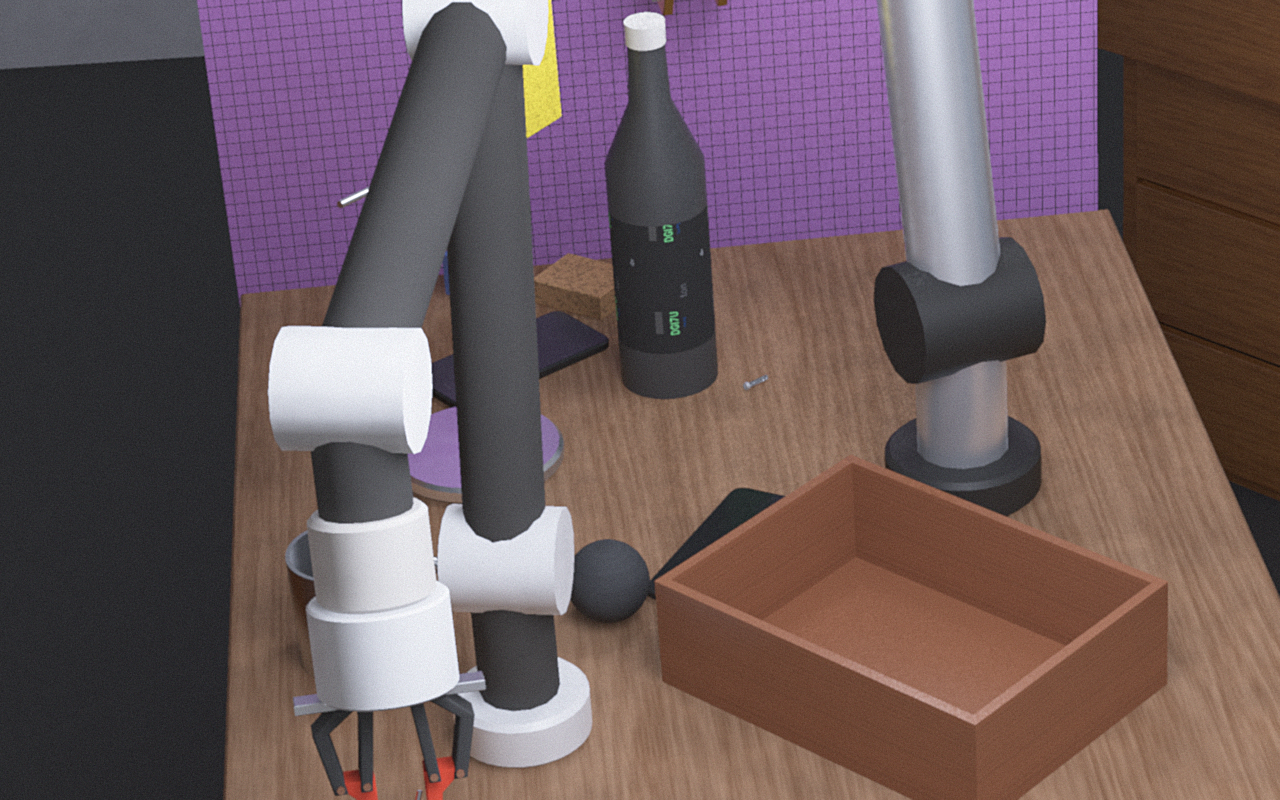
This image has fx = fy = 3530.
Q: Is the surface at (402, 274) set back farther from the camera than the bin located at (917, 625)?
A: no
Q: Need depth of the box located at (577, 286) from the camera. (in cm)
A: around 284 cm
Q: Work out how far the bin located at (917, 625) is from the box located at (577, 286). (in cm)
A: around 54 cm
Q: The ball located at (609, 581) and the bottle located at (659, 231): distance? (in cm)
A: around 34 cm
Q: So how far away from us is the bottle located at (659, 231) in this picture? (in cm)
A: around 265 cm
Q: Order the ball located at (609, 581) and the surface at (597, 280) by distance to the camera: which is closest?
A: the ball located at (609, 581)
